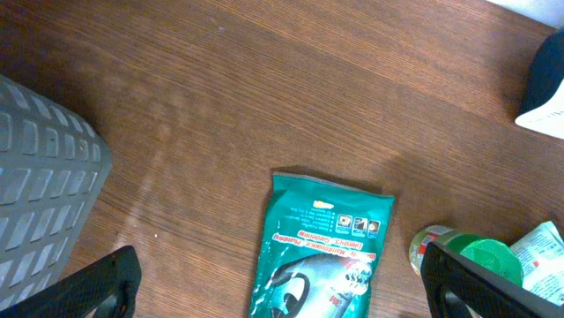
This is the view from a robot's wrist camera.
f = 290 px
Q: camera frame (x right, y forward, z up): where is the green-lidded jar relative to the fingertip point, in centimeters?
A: (18.2, 16.4, -4.8)
